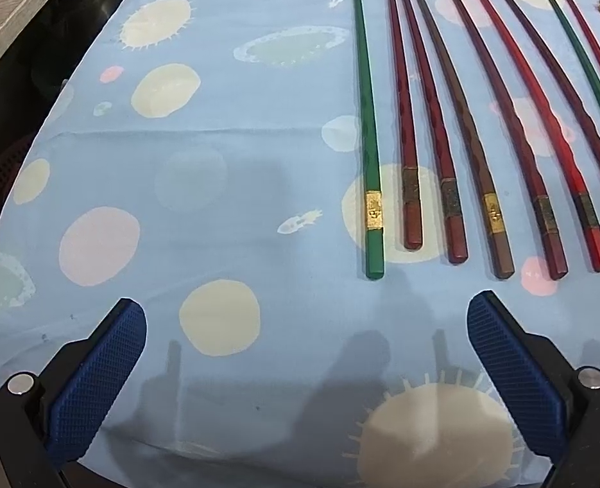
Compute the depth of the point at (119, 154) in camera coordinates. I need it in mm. 210
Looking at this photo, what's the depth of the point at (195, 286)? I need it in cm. 17.2
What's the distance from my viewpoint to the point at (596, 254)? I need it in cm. 14.8
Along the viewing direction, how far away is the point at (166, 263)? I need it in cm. 17.8
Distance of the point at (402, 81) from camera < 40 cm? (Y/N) Y
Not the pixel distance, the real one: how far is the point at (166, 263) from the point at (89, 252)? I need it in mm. 47
